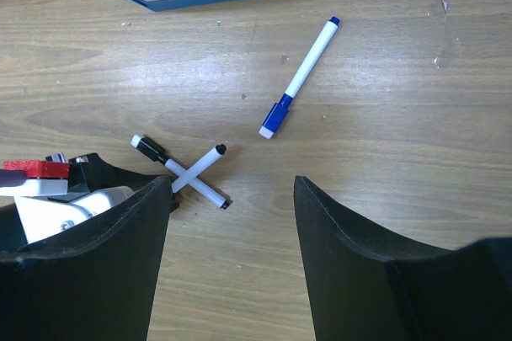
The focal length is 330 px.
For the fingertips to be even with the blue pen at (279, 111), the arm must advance one hundred sixteen millimetres.
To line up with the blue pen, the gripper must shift right.
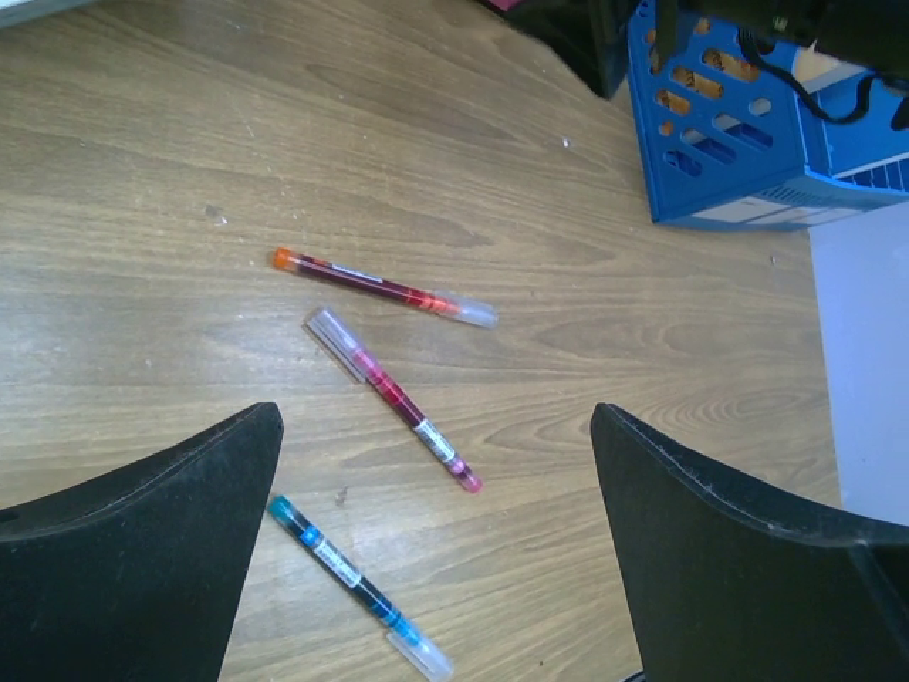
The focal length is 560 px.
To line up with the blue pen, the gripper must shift left.
